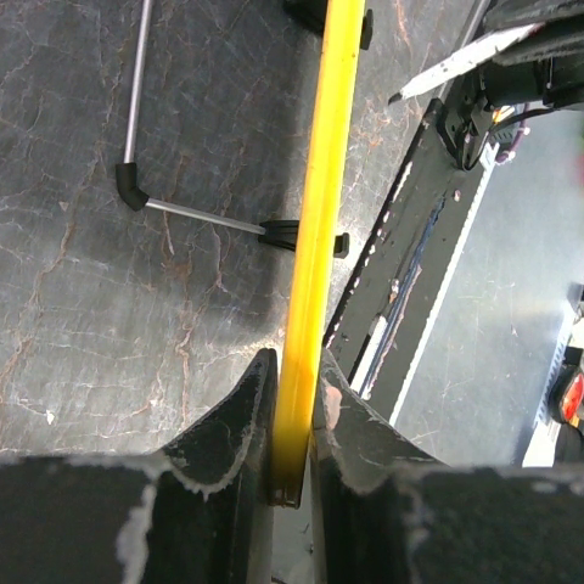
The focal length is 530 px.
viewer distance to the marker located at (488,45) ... 237 millimetres
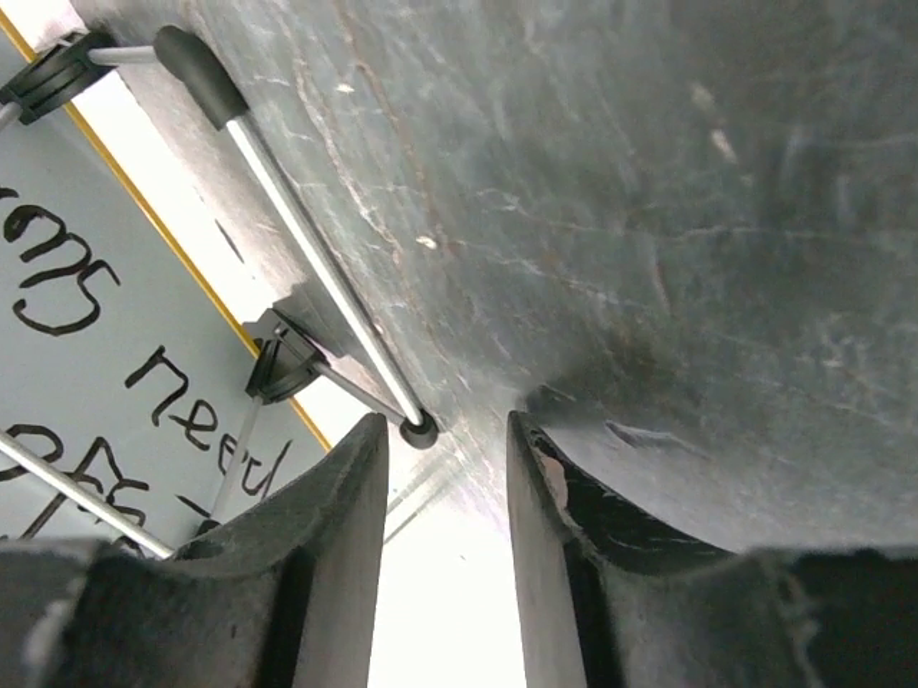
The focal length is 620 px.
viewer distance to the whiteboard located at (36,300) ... 218 millimetres
